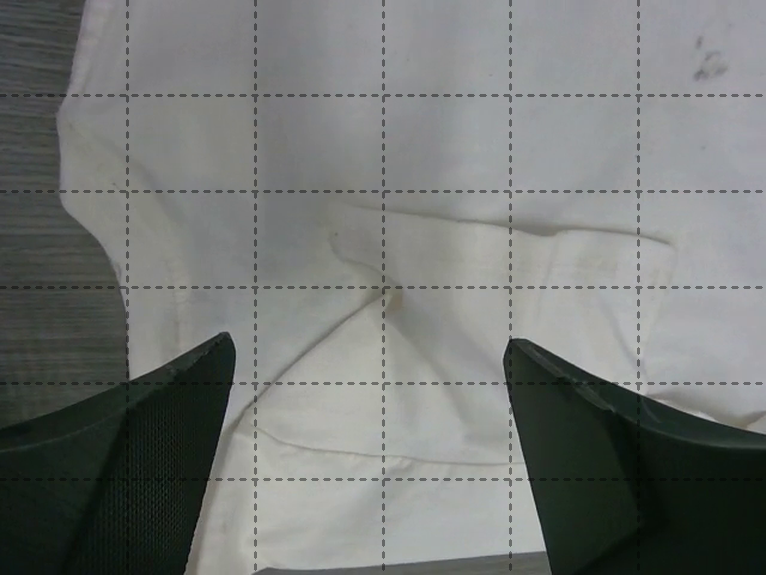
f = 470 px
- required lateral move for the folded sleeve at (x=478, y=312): Right
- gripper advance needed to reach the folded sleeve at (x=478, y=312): 5.5 cm
